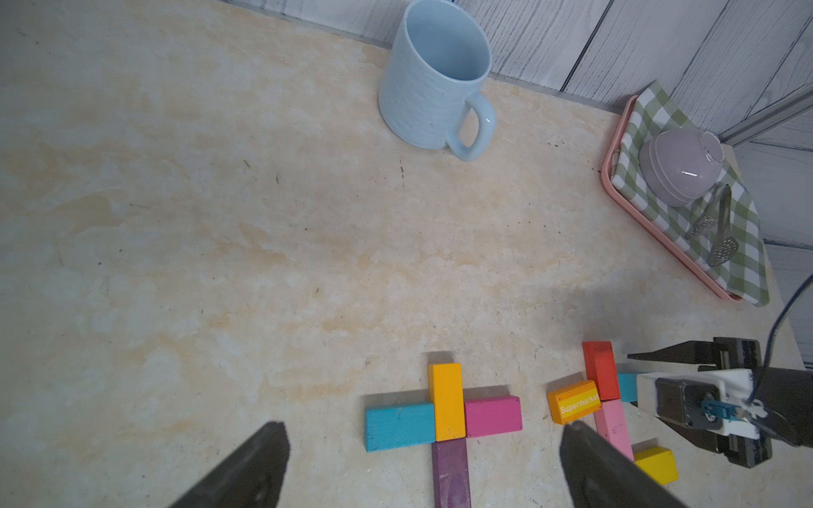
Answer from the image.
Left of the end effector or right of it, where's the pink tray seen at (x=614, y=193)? Right.
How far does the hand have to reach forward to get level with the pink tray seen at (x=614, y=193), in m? 0.342 m.
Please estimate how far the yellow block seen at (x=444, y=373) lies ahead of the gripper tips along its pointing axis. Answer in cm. 13.0 cm.
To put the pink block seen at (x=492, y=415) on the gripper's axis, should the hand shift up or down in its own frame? Down.
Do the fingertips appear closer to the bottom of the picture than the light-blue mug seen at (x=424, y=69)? Yes.
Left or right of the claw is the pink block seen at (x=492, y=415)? Right.
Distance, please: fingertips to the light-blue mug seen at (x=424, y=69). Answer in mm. 264 mm.
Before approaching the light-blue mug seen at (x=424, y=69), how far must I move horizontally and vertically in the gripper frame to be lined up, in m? Right: 0.009 m and up: 0.120 m.
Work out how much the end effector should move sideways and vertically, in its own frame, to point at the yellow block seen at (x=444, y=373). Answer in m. Right: 0.028 m and down: 0.112 m.
